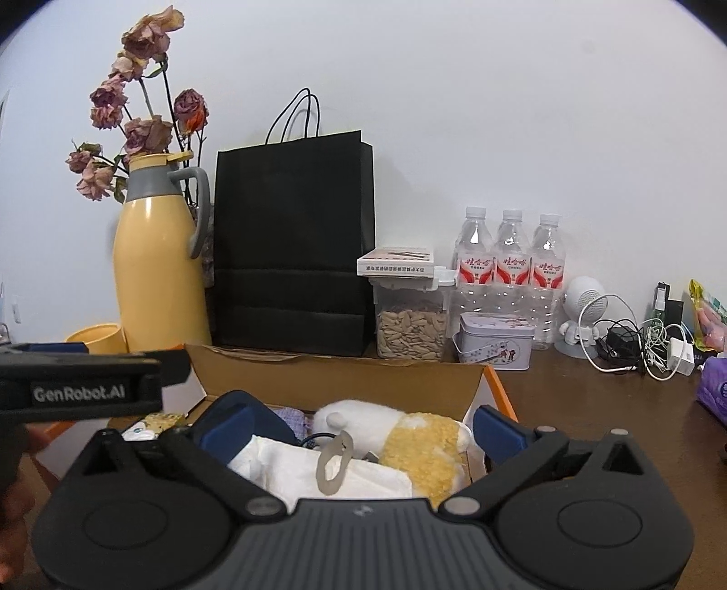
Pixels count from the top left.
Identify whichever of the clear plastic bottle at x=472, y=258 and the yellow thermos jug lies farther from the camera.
clear plastic bottle
